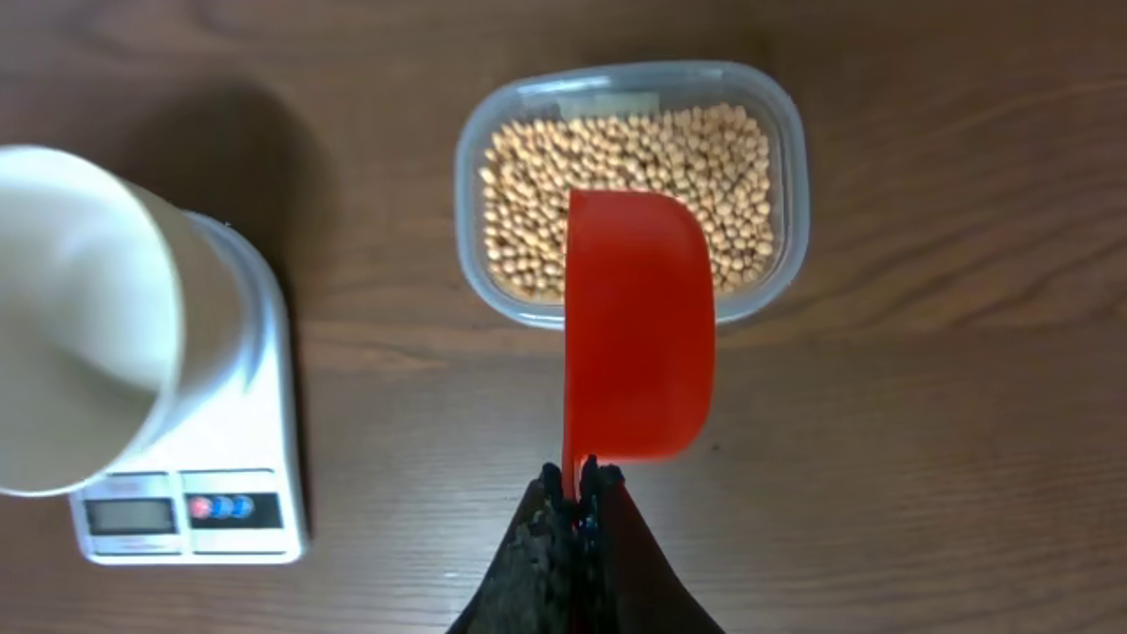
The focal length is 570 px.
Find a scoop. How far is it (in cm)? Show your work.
Pixel: (640, 314)
Edges: (566, 342), (714, 345)
Span in pixels = sqrt((714 - 566)**2 + (345 - 342)**2) = 148 px
Real span ~ 2.5 cm
Distance from the camera = focal length * real span / span in pixels = 570 * 2.5 / 148 = 9.6 cm
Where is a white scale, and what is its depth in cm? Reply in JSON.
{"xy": [198, 504], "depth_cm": 35.2}
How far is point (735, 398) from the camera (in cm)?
32.4
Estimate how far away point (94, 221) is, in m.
0.32
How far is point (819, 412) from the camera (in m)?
0.32
